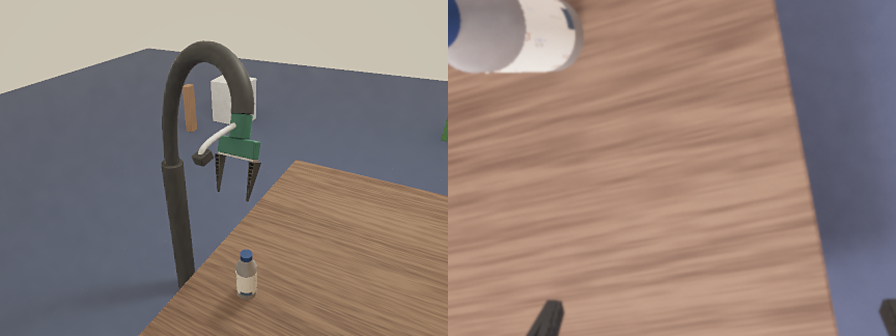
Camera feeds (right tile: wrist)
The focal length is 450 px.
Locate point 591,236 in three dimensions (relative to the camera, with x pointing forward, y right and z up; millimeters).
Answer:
(350, -62, -54)

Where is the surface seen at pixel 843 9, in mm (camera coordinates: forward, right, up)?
(895, 341, 315)

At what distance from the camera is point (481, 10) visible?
21.8 cm

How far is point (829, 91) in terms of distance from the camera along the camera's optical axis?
36.70 inches

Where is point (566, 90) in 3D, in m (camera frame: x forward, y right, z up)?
(0.328, -0.075, 0.055)

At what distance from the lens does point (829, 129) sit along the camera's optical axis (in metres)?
0.948

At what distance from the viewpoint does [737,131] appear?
1.013 ft

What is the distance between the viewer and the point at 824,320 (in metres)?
0.325

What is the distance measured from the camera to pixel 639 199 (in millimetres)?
335

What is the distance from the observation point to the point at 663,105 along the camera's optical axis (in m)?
0.316

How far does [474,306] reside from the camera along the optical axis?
1.272 feet

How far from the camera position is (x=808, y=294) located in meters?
0.323
